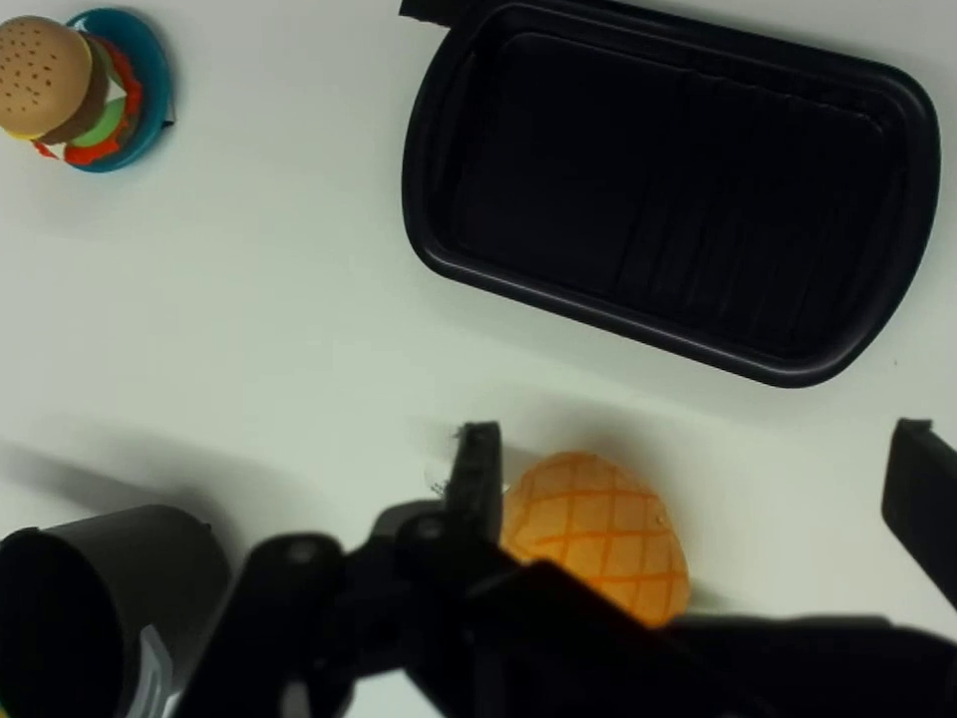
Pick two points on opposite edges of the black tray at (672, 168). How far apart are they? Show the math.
True size ≈ 26.1 cm
Opposite edges: (408, 127), (924, 247)
Size in pixels = √((924 − 408)² + (247 − 127)²) = 530 px
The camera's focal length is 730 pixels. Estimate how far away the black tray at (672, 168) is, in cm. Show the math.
Distance = focal length × true size / size in pixels = 730 × 26.1 / 530 = 35.9 cm
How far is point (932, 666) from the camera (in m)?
0.087
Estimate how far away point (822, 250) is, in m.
0.359
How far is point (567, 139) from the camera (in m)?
0.388
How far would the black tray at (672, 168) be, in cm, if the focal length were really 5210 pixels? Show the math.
Distance = focal length × true size / size in pixels = 5210 × 26.1 / 530 = 256.6 cm
